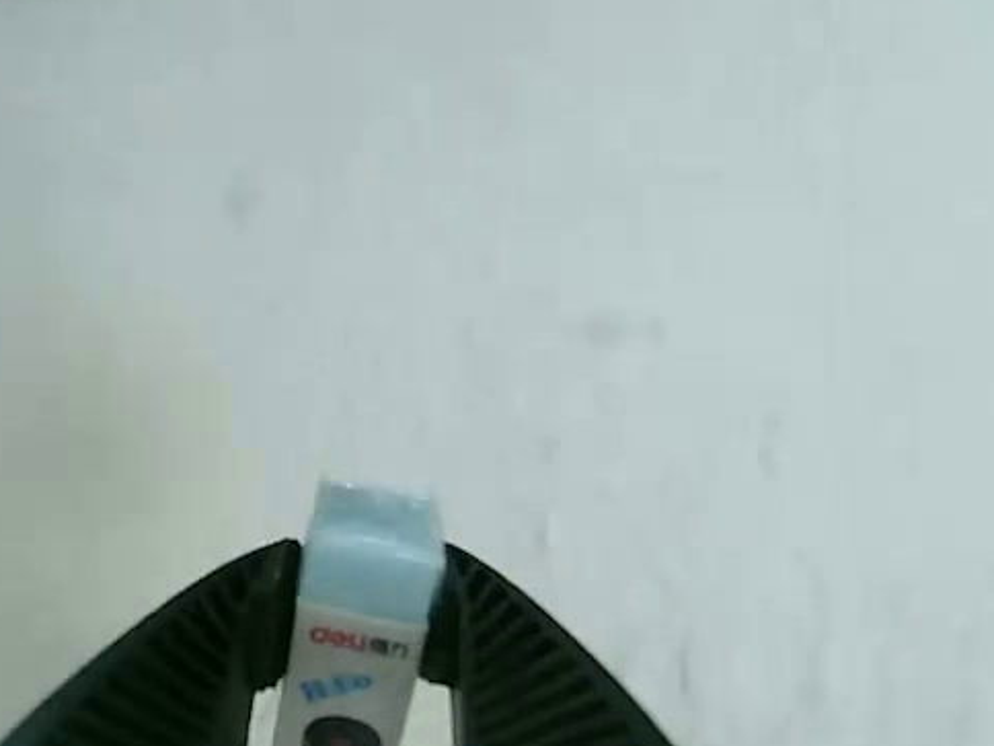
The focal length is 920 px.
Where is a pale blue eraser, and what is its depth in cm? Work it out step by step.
Pixel: (360, 693)
Opposite edges: (283, 690), (407, 710)
Span in pixels = sqrt((407 - 283)^2 + (710 - 690)^2) = 126 px
Physical span: about 1.7 cm
Distance from the camera = focal length * physical span / span in pixels = 920 * 1.7 / 126 = 12.4 cm
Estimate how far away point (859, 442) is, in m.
0.282
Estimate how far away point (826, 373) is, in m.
0.285
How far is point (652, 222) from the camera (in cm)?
29.6
